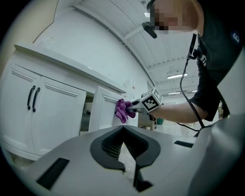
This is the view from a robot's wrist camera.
What's the depth of the surface at (x=172, y=73) in this frame?
A. 3844 mm B. 2740 mm

B

Find the distance between the point at (x=123, y=128) and the camera.
A. 97 mm B. 480 mm C. 282 mm D. 166 mm

A

Report the depth value at the surface at (x=134, y=108).
A. 284 mm B. 37 mm C. 73 mm D. 144 mm

A

Tell me if the surface at (x=167, y=95) is nearer to the camera than 2400 mm.
A. No B. Yes

A

Camera distance of the surface at (x=146, y=79)?
A. 3036 mm B. 6212 mm C. 1484 mm

A

